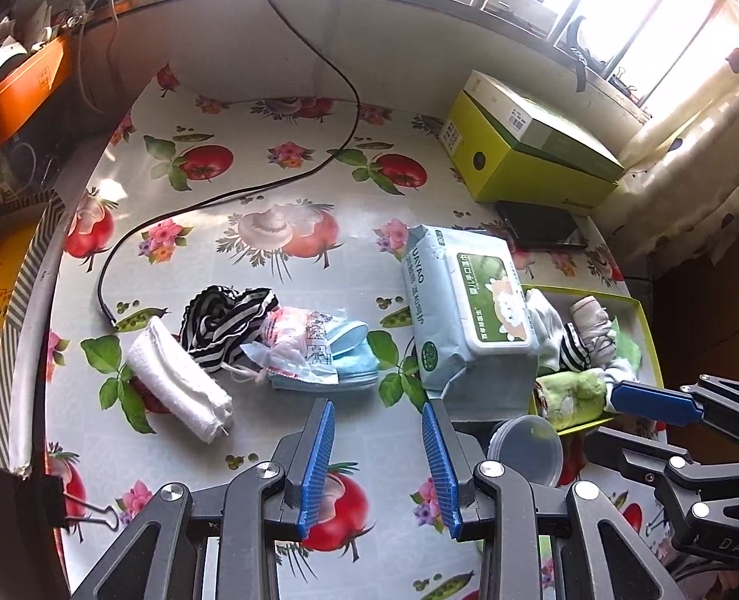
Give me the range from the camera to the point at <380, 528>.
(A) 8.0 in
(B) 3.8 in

(A) 8.0 in

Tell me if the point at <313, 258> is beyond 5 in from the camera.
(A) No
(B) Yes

(B) Yes

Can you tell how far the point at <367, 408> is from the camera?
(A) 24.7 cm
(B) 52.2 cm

(A) 24.7 cm

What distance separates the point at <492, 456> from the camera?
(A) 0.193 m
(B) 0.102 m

(A) 0.193 m

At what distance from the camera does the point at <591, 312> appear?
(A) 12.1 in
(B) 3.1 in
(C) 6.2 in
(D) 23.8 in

(A) 12.1 in

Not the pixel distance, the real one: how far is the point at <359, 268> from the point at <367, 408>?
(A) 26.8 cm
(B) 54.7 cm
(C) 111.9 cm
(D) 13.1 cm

(D) 13.1 cm

